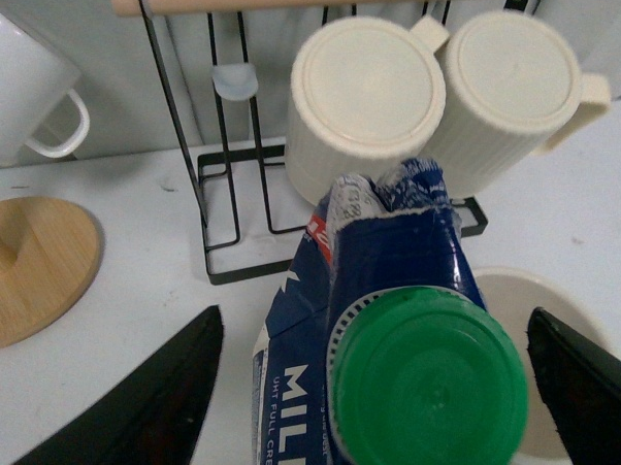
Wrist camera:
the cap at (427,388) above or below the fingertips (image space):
Below.
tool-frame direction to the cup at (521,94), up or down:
Up.
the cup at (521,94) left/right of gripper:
Right.
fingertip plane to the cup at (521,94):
14 cm.
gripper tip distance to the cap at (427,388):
4 cm.
